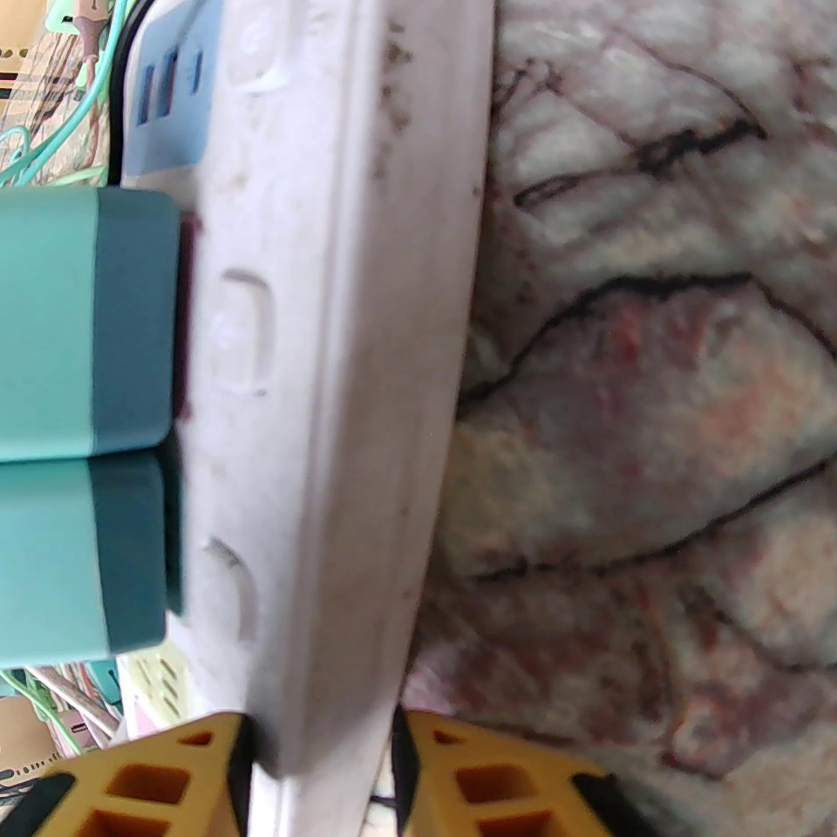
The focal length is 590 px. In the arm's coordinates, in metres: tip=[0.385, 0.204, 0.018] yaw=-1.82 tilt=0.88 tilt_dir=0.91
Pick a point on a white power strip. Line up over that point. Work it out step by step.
White power strip: pixel (350, 294)
Going straight down, the gripper lands at: (345, 688)
Offset right in the image ≈ 0.011 m
Offset up in the image ≈ 0.064 m
Image right, in the arm's axes = (cos(yaw), sin(yaw)) = (cos(-1.82), sin(-1.82)) = (-0.247, -0.969)
Image up, in the arm's axes = (-sin(yaw), cos(yaw)) = (0.969, -0.247)
Move = offset right · image right + offset up · image up = 0.011 · (-0.247, -0.969) + 0.064 · (0.969, -0.247) = (0.059, -0.026) m
New position = tip + move = (0.385, 0.204) + (0.059, -0.026) = (0.444, 0.178) m
Distance to move = √(0.059² + (-0.026)²) = 0.064 m
Lined up to begin with (within 0.02 m)? 0.064 ≥ 0.02, so no
